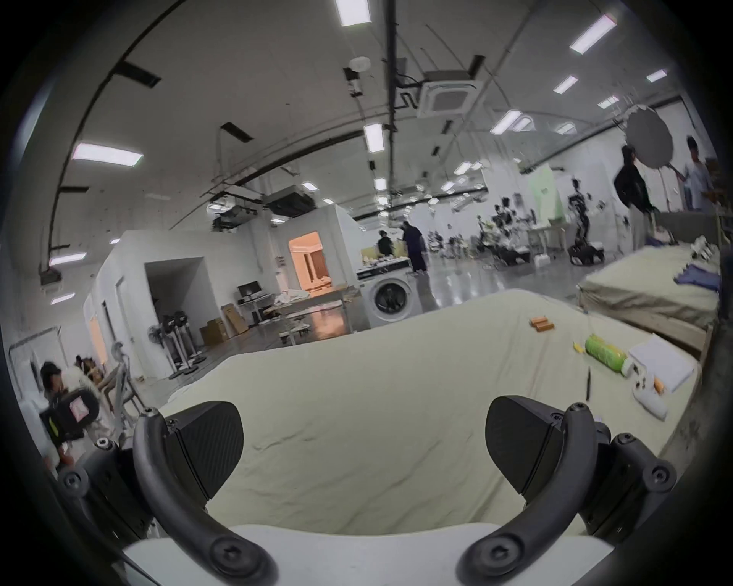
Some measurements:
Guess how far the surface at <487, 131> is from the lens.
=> Roughly 5.22 m.
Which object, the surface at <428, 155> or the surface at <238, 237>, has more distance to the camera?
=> The surface at <428, 155>.
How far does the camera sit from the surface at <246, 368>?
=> Roughly 1.07 m.
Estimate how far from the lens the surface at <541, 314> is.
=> Roughly 0.70 m.
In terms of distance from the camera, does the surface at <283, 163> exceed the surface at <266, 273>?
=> No.
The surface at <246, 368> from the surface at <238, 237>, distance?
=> Roughly 6.69 m.
